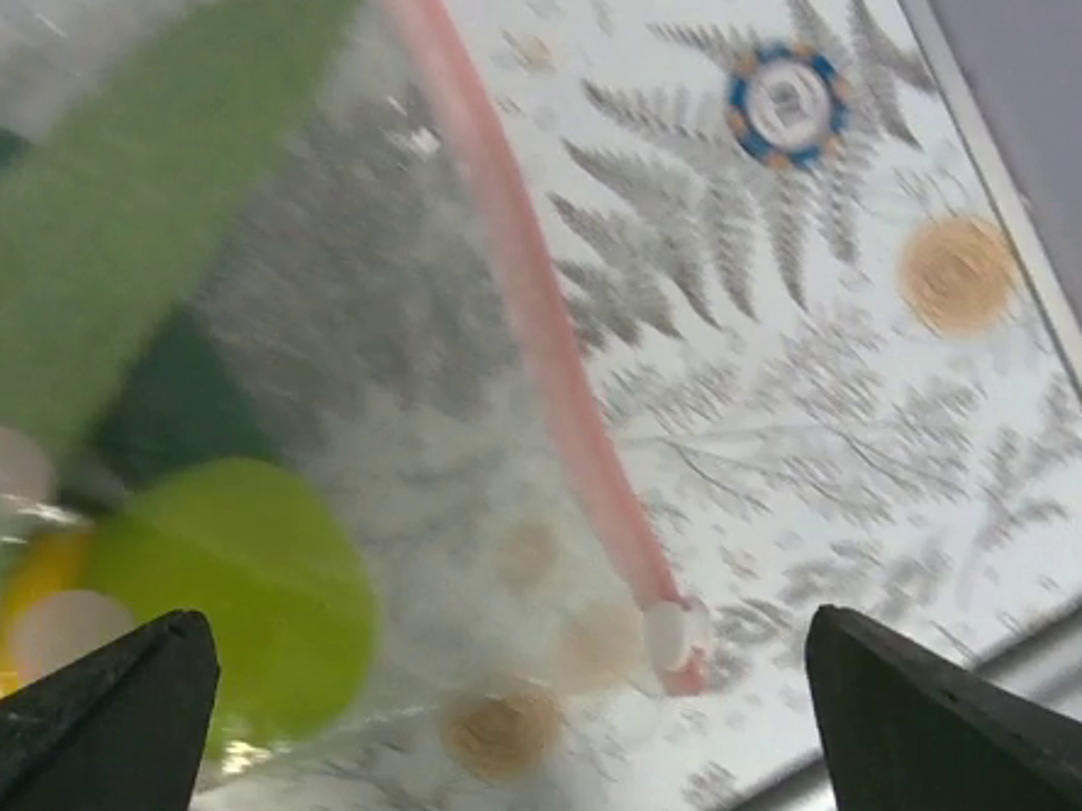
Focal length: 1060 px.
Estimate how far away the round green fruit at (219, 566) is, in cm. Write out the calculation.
Real span ≈ 6.9 cm
Endpoints: (158, 482), (333, 722)
Span in the image = √((333 - 158)² + (722 - 482)²) = 297 px
Distance = focal length × real span / span in the image = 1060 × 6.9 / 297 = 24.6 cm
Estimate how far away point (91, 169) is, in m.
0.248
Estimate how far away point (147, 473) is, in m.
0.246
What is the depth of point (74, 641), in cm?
22.3
